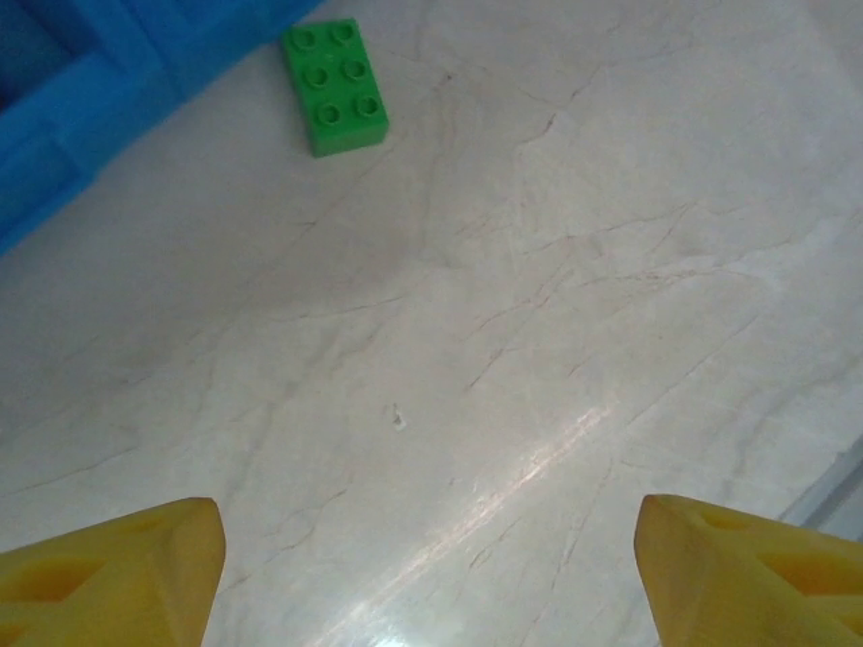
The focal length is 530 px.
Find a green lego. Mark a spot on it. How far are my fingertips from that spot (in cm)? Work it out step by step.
Where the fingertips would meet: at (428, 525), depth ~ 9.3 cm
Green lego: at (328, 64), depth ~ 21.5 cm
Ahead = object depth - fingertip depth = 21.5 - 9.3 = 12.2 cm
Right of the fingertips ~ -4.0 cm
Down from the fingertips ~ -14.2 cm
Total distance = sqrt(ahead**2 + right**2 + down**2) = sqrt(12.2**2 + (-4.0)**2 + (-14.2)**2) = 19.1 cm
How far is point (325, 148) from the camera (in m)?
0.22
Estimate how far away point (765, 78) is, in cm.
29.4
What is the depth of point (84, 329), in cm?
20.3
